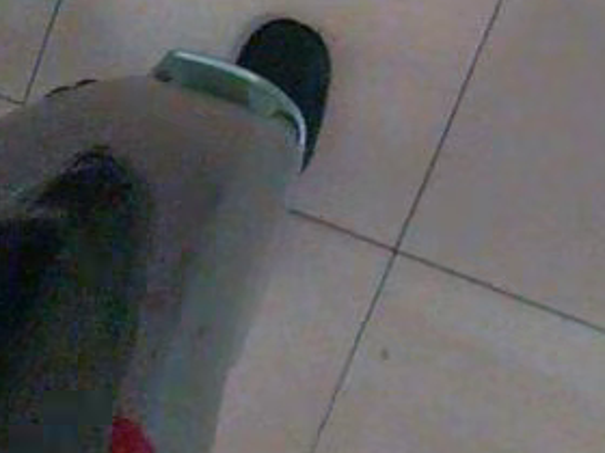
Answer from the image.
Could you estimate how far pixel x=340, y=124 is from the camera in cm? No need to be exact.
62 cm
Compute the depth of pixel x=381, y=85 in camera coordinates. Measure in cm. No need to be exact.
61 cm
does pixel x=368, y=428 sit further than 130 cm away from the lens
no
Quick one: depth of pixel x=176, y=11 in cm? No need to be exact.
60 cm
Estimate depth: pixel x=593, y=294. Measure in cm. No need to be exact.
65 cm
